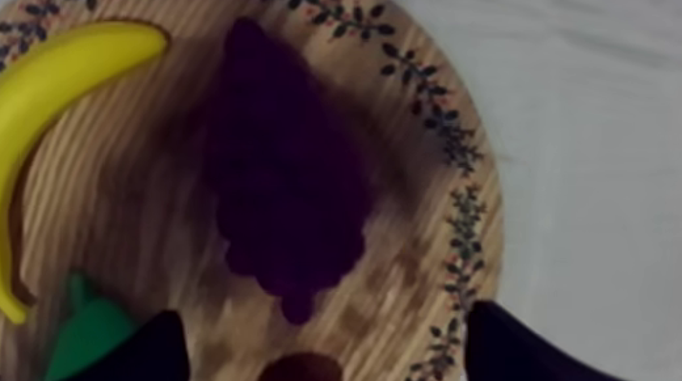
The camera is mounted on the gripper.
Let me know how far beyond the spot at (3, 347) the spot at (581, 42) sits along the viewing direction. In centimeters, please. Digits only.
5.3
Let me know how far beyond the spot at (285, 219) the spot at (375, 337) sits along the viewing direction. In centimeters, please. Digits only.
6.7
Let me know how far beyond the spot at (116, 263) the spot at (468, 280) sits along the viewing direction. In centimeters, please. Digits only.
3.9
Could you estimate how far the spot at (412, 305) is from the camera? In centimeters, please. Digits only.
25.5
